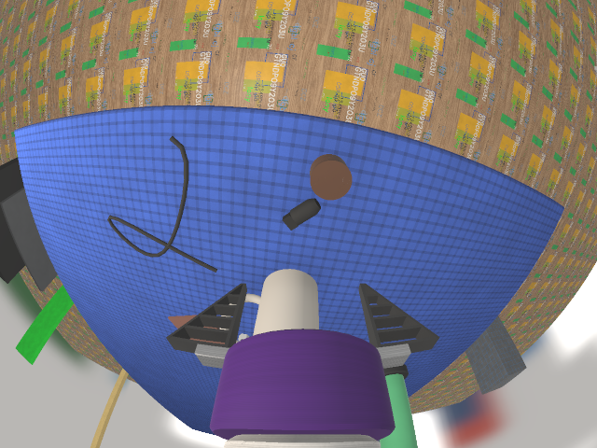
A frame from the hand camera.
Depth reading at the plug located at (x=301, y=213)?
0.209 m

So how far away from us is the mug located at (x=286, y=302) in this picture?
0.219 m

how far between the mug located at (x=286, y=302) and the plug located at (x=301, y=213)
0.088 m

Which one is closer to the lens, the cylinder located at (x=330, y=177) or point (x=474, y=108), in this image?
the cylinder located at (x=330, y=177)

Estimate depth: point (x=99, y=101).
0.822 m

Which object lies further away from the lens, point (x=387, y=6) or point (x=215, y=427)?
point (x=387, y=6)

